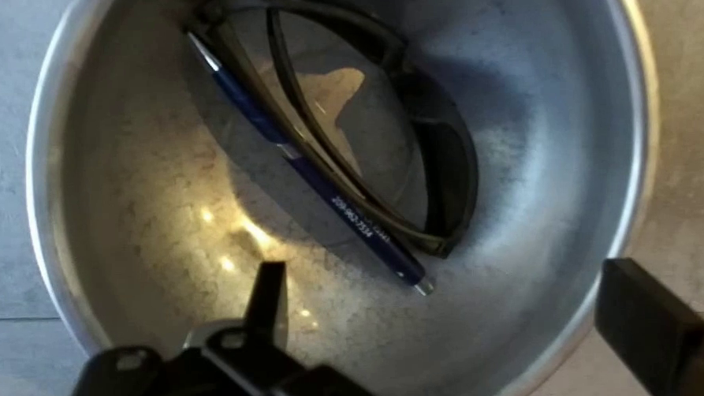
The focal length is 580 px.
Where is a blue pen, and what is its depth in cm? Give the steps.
Position in the image: (387, 247)
Opposite edges: (208, 67), (431, 292)
Size in the image = √((431 - 208)² + (292 - 67)²) = 317 px
True size ≈ 13.2 cm
Distance = focal length × true size / size in the image = 580 × 13.2 / 317 = 24.2 cm
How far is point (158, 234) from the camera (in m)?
0.213
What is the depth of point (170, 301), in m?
0.211
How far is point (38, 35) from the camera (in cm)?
20.3
